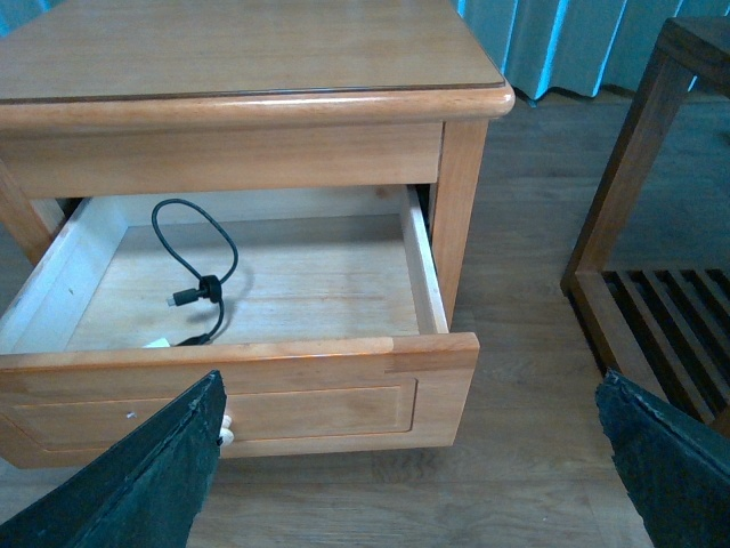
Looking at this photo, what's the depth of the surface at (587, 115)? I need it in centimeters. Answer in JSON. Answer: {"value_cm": 133.8}
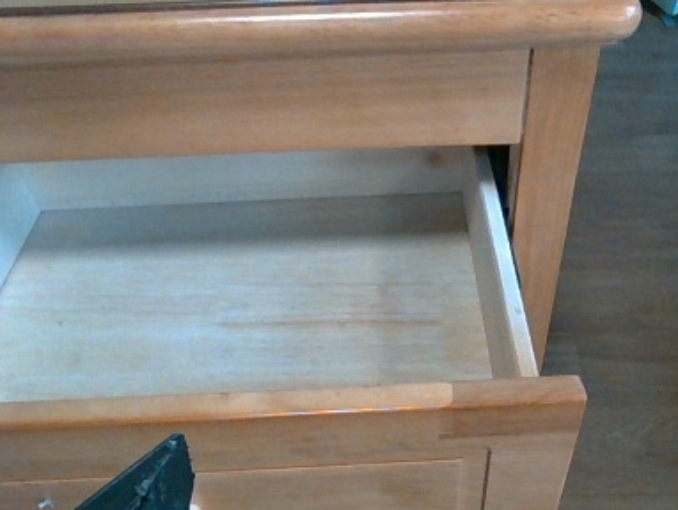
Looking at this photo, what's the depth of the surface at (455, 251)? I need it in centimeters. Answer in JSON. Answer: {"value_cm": 50.0}
